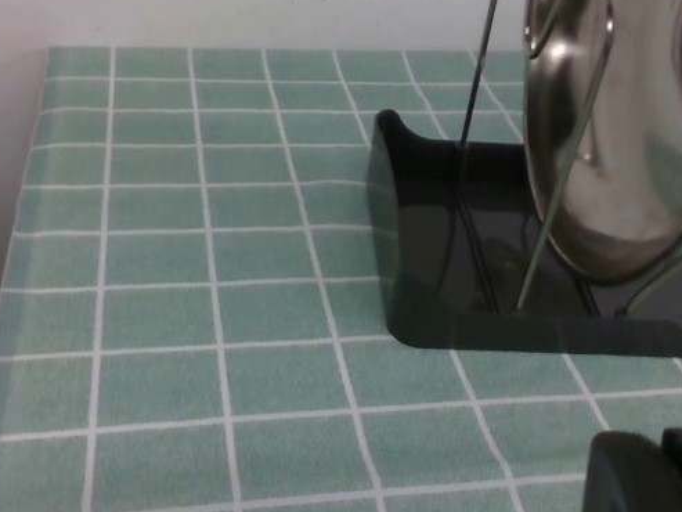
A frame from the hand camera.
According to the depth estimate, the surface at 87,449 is 12.2 inches from the camera.
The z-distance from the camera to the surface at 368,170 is 19.1 inches.
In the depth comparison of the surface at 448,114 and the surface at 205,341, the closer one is the surface at 205,341.
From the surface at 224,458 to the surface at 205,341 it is 2.6 inches.
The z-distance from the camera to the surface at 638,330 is 14.8 inches.
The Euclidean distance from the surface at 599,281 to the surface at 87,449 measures 9.2 inches.
